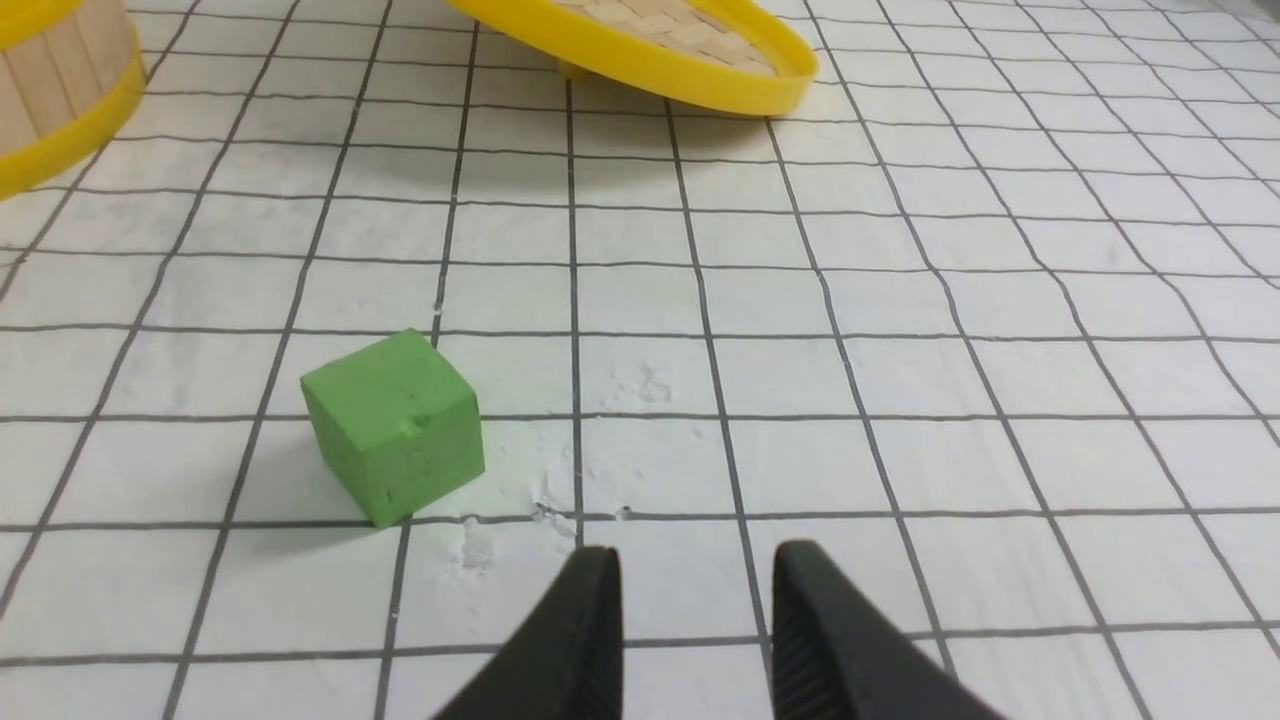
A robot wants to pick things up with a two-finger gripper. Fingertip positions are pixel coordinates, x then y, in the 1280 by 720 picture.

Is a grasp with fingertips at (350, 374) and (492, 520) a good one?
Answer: Yes

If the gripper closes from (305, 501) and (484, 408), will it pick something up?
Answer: Yes

